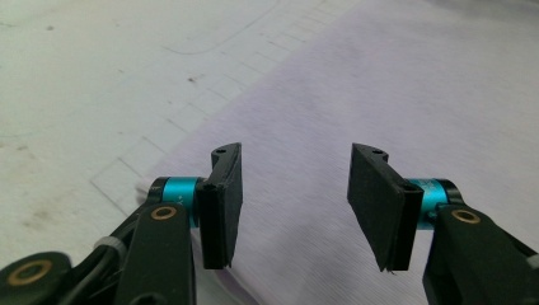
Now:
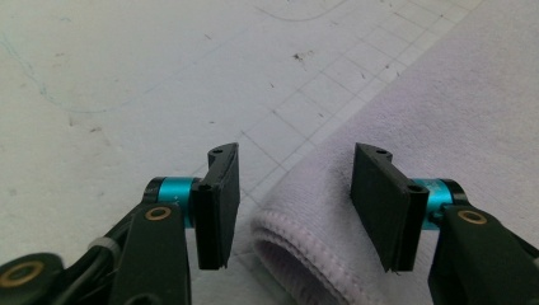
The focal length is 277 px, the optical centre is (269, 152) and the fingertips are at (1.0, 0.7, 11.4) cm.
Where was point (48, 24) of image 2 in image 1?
out of view
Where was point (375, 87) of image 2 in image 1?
[248, 95]
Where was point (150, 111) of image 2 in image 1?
[70, 130]
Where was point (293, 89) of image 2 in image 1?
[185, 103]
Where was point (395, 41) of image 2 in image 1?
[268, 62]
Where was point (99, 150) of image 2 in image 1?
[25, 162]
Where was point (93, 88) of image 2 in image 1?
[20, 117]
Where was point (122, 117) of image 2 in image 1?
[46, 136]
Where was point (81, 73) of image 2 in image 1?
[10, 106]
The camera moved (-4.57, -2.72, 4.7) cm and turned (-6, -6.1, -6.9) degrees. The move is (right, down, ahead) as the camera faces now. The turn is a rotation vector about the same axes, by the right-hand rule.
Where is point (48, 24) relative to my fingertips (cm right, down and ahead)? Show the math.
Same point in image 1: out of view, so can't triangulate
Depth ≈ 17.7 cm
Right of the camera ≈ -14.3 cm
Down from the camera ≈ -8.3 cm
Offset = (right, down, depth) − fingertips = (-14.3, -8.3, 17.7) − (1.0, 0.7, 11.4) = (-15.3, -9.0, 6.3) cm
Would closing now pinch that exact spot? no
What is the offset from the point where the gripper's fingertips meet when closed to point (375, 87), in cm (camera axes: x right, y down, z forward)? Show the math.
Same point in image 1: (248, 95)
Lens distortion: small
Without the rotation = (248, 95) rotated by (6, 6.1, 6.9) degrees = (286, 64)
Parallax in x = 286 − 375 = -89 px
Pixels from centre = 286 − 269 = 17 px
Depth = (focal length × move right − pixels from centre × move ahead) / parallax = (277 × (-4.57) − 17 × 4.7) / (-89) = (-1265.89 − 79.9) / (-89) = -1345.79 / (-89) = 15.1 cm
Right of the camera = (x − centre x) × depth / focal length = (375 − 269) × 15.1 / 277 = 5.8 cm
Down from the camera = (y − centre y) × depth / focal length = (87 − 152) × 15.1 / 277 = -3.5 cm
Offset = (right, down, depth) − fingertips = (5.8, -3.5, 15.1) − (1.0, 0.7, 11.4) = (4.8, -4.2, 3.7) cm
Would closing now pinch that exact spot? no
